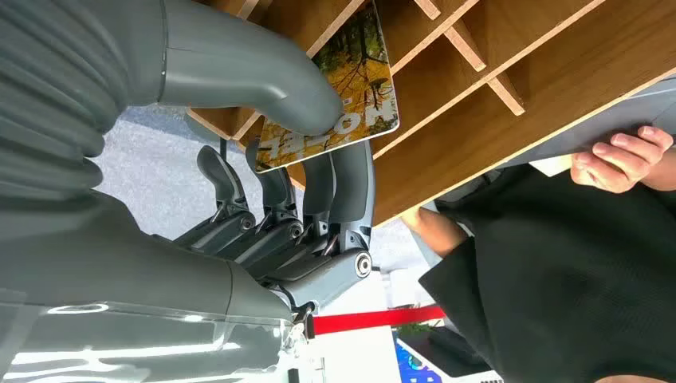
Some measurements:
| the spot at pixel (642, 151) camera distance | 40 cm |
